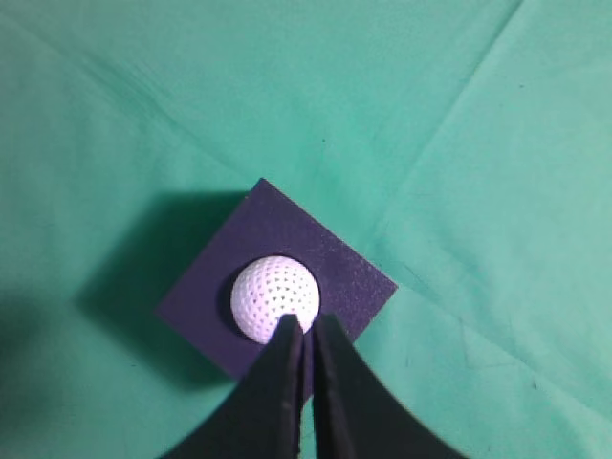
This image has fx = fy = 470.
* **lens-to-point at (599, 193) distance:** 30 cm
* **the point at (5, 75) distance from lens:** 32 cm
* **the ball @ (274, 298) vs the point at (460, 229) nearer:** the ball @ (274, 298)
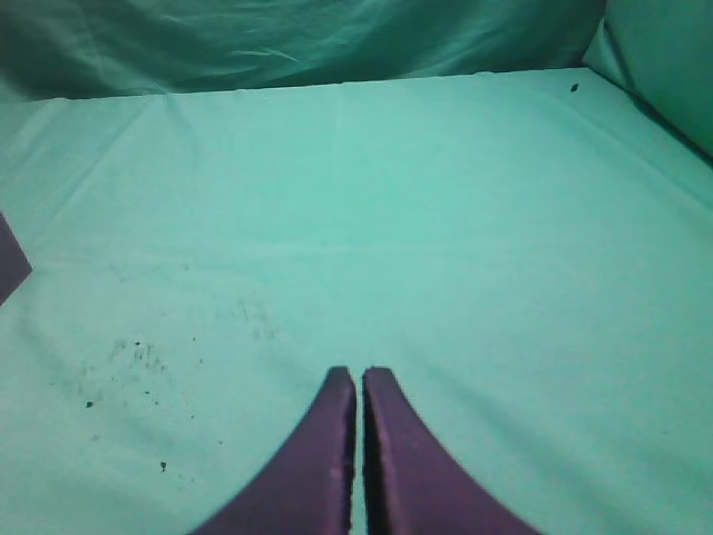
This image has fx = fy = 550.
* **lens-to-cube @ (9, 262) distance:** 39 cm
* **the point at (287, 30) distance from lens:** 65 cm
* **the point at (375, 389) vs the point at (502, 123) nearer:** the point at (375, 389)
